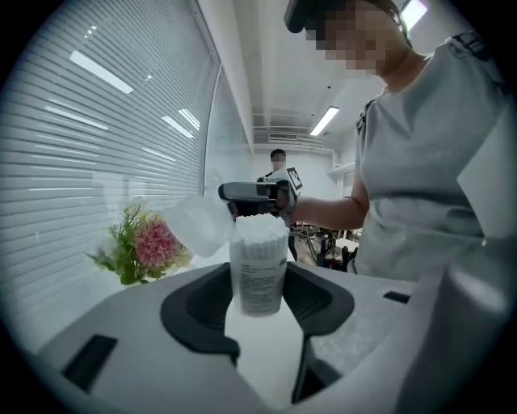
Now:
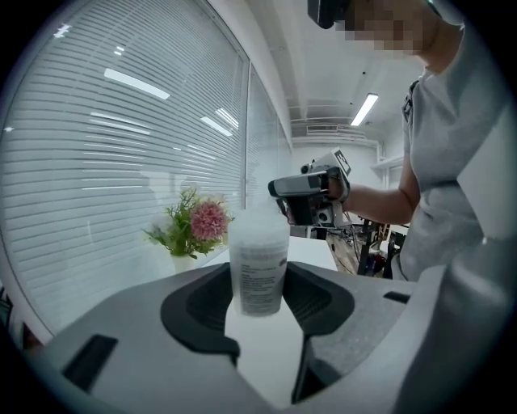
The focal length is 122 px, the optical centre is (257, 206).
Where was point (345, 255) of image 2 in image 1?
[306, 254]
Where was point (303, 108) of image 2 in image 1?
[267, 116]
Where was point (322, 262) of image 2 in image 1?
hidden
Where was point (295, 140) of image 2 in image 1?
[256, 146]
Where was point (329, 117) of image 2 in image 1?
[290, 126]
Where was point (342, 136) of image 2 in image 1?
[301, 144]
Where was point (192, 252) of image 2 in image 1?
[143, 277]
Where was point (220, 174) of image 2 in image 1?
[176, 180]
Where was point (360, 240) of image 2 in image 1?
[319, 239]
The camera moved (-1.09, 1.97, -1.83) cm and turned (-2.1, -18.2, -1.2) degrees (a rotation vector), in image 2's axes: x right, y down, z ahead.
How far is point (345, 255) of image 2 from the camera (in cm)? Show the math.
Same point in image 1: (306, 254)
Lens distortion: too large to triangulate
Estimated depth ≈ 227.9 cm
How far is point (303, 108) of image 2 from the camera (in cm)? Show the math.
Same point in image 1: (267, 116)
Lens distortion: too large to triangulate
Estimated depth ≈ 260.6 cm
